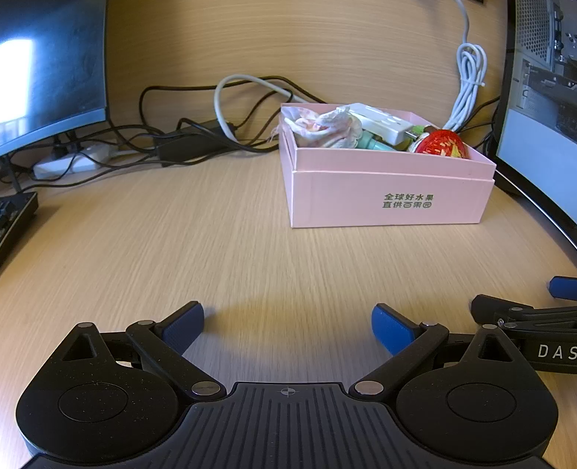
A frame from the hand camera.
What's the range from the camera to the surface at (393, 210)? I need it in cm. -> about 23.1 centimeters
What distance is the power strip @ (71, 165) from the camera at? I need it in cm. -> about 32.9 centimeters
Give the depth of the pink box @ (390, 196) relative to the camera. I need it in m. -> about 0.222 meters
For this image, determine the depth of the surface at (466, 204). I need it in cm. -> about 23.2 centimeters
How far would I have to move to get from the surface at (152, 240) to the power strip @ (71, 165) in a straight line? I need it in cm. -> about 28.3 centimeters
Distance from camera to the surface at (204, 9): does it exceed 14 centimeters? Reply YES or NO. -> YES
